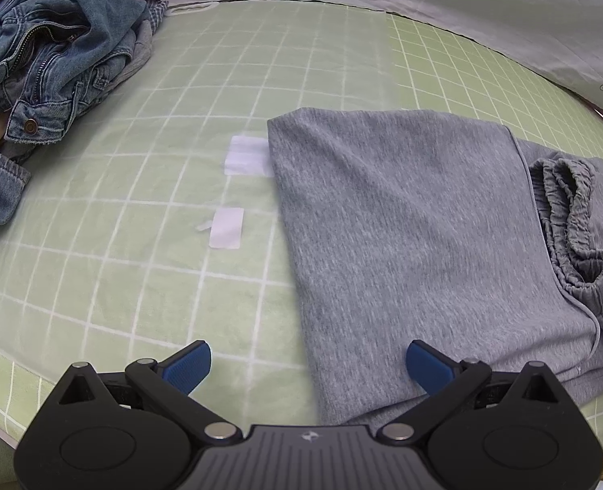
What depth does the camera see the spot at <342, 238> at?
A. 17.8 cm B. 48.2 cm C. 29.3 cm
A.
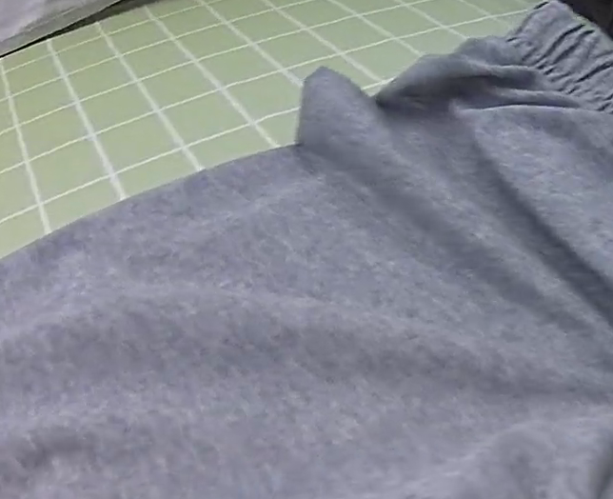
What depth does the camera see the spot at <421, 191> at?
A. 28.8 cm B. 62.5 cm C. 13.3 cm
A.
